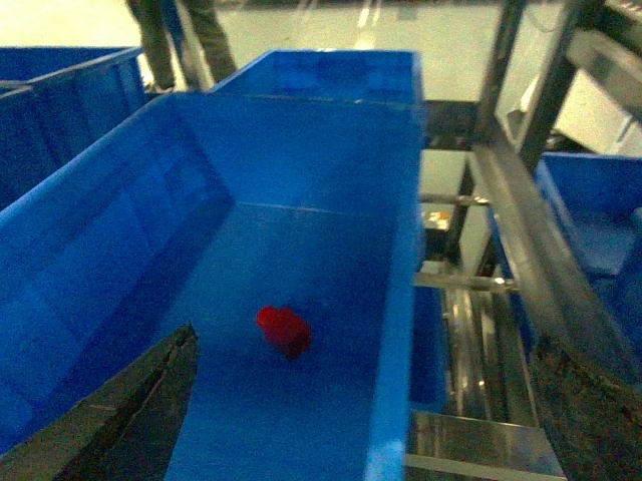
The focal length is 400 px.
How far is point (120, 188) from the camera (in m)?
0.440
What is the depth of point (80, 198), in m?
0.387
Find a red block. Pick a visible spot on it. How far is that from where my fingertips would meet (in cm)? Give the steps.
Where the fingertips would meet: at (363, 341), depth ≈ 10.1 cm
Red block: at (283, 329), depth ≈ 39.2 cm
Forward = object depth − fingertip depth = 39.2 − 10.1 = 29.1 cm
Right of the fingertips ≈ -5.2 cm
Down from the fingertips ≈ 5.4 cm
Total distance = √(forward² + right² + down²) = √(29.1² + (-5.2)² + 5.4²) = 30.1 cm
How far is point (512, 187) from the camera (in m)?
0.677
